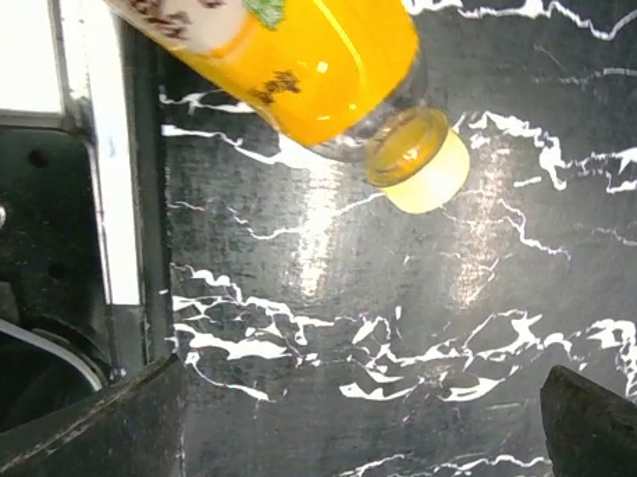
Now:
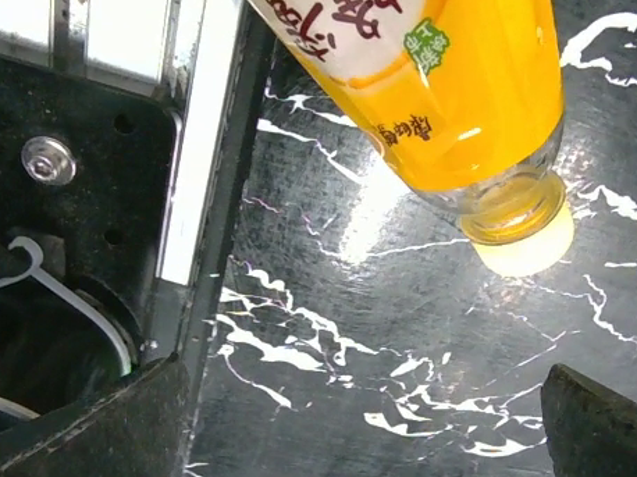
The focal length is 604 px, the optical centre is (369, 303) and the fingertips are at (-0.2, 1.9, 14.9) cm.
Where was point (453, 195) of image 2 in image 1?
[339, 140]
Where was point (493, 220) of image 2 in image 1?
[387, 161]
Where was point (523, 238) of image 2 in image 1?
[419, 170]
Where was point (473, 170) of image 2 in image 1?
[348, 112]
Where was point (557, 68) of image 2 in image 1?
[406, 10]
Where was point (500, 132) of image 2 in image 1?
[359, 70]
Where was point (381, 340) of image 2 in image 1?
[334, 309]
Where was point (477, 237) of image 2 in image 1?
[380, 181]
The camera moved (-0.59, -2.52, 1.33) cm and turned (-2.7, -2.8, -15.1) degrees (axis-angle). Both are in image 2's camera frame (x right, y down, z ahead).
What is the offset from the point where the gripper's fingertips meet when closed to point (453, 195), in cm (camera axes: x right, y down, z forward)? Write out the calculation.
In image 1: (339, 140)
Lens distortion: small
Corrected for the turn = (339, 140) rotated by (2.7, 2.8, 15.1) degrees = (416, 111)
Disparity in y = 111 - 195 = -84 px
Pixels from centre = 111 - 303 = -192 px
Depth = (focal length * move down - pixels from centre * move ahead) / disparity = (604 * (-2.52) - (-192) * 1.33) / (-84) = (-1522.08 - (-255.36)) / (-84) = -1266.72 / (-84) = 15.1 cm
Right of the camera = (x - centre x) * depth / focal length = (453 - 369) * 15.1 / 604 = 2.1 cm
Down from the camera = (y - centre y) * depth / focal length = (195 - 303) * 15.1 / 604 = -2.7 cm
Offset = (right, down, depth) - fingertips = (2.1, -2.7, 15.1) - (-0.2, 1.9, 14.9) = (2.3, -4.6, 0.2) cm
Would the fingertips close on that exact spot? no
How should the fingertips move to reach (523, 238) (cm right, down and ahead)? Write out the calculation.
In image 1: (419, 170)
Lens distortion: small
Corrected for the turn = (419, 170) rotated by (2.7, 2.8, 15.1) degrees = (487, 161)
Disparity in y = 161 - 238 = -77 px
Pixels from centre = 161 - 303 = -142 px
Depth = (focal length * move down - pixels from centre * move ahead) / disparity = (604 * (-2.52) - (-142) * 1.33) / (-77) = (-1522.08 - (-188.86)) / (-77) = -1333.22 / (-77) = 17.3 cm
Right of the camera = (x - centre x) * depth / focal length = (523 - 369) * 17.3 / 604 = 4.4 cm
Down from the camera = (y - centre y) * depth / focal length = (238 - 303) * 17.3 / 604 = -1.9 cm
Offset = (right, down, depth) - fingertips = (4.4, -1.9, 17.3) - (-0.2, 1.9, 14.9) = (4.6, -3.8, 2.4) cm
Would the fingertips close on that exact spot? no
